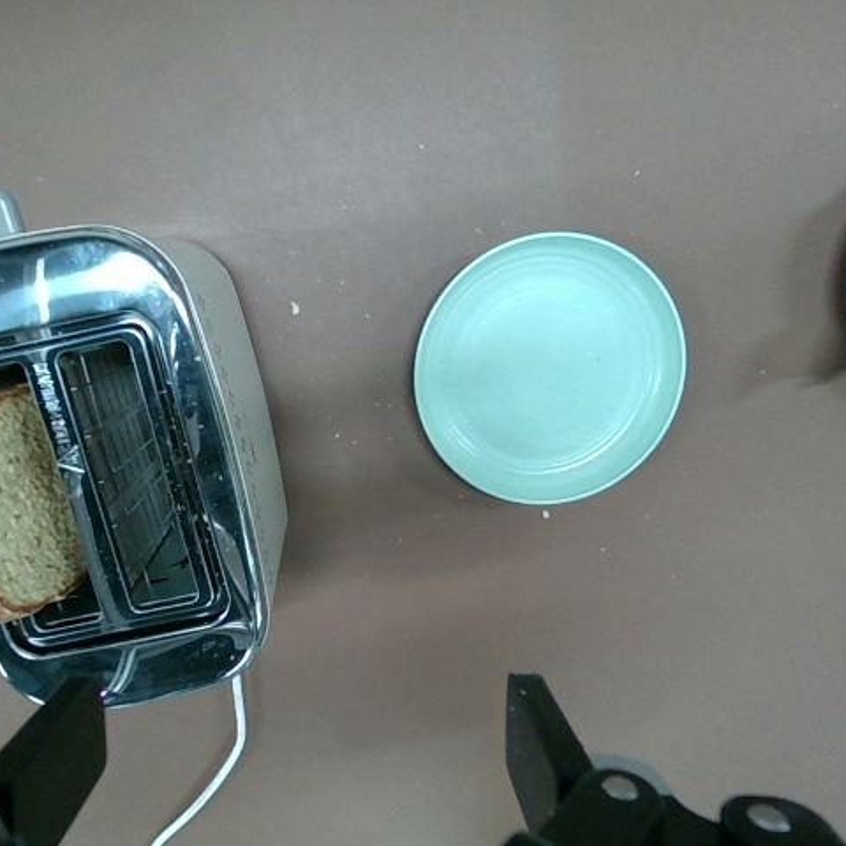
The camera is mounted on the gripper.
Check whether the blue plate at (550,353) measures more than 40 centimetres from side to side. (yes/no) no
Nearer to camera: the toaster at (120,325), or the blue plate at (550,353)? the toaster
